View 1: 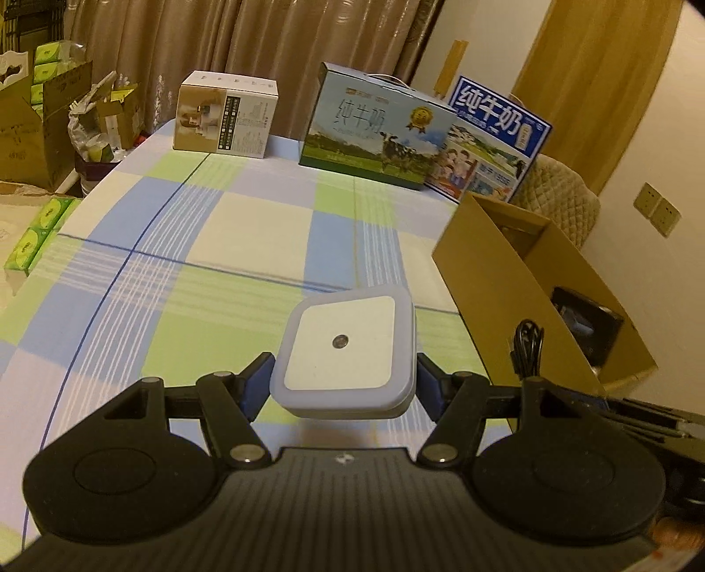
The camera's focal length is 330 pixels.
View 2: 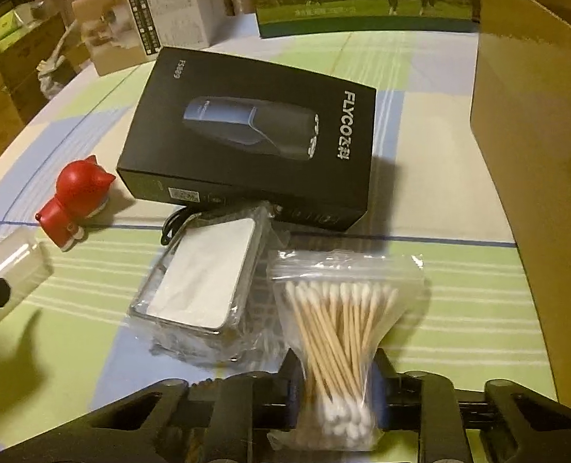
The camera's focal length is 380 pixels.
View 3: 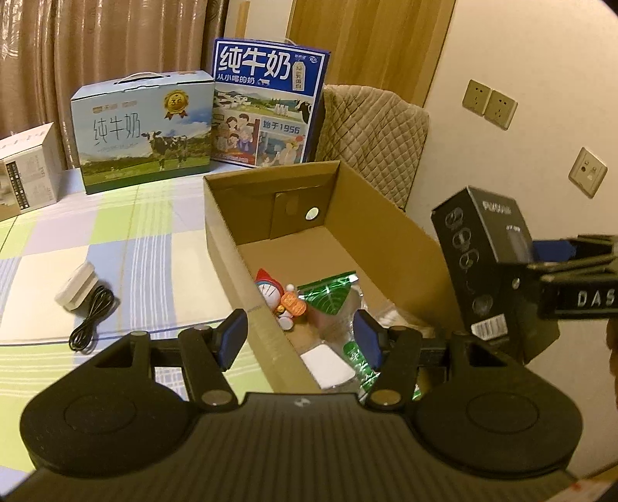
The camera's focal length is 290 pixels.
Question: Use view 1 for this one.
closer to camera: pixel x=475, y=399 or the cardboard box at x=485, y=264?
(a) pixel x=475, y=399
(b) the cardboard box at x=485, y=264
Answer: (a) pixel x=475, y=399

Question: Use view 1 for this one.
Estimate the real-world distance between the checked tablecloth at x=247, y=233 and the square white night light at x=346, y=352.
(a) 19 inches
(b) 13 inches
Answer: (b) 13 inches

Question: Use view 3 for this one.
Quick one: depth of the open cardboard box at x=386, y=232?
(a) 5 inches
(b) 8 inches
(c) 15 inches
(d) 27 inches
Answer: (c) 15 inches

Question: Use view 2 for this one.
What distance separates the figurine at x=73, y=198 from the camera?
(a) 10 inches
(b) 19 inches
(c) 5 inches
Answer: (a) 10 inches

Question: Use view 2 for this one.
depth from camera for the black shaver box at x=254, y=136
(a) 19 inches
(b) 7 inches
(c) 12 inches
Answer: (b) 7 inches

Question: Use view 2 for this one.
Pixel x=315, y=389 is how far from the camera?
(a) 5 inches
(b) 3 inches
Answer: (a) 5 inches

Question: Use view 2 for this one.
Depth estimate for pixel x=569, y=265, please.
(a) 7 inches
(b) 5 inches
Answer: (b) 5 inches

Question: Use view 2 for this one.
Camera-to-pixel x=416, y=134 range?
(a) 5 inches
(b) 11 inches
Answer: (b) 11 inches

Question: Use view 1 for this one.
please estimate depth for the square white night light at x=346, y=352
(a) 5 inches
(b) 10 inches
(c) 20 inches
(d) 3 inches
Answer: (a) 5 inches

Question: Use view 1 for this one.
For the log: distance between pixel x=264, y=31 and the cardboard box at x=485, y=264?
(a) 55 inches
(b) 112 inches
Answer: (a) 55 inches

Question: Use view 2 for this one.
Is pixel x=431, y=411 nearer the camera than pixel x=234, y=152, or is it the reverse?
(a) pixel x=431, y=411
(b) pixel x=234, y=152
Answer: (a) pixel x=431, y=411

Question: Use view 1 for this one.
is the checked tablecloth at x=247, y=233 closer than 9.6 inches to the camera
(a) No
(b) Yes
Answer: (a) No

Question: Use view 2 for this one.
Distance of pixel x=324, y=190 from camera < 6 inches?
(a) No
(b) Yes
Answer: (a) No

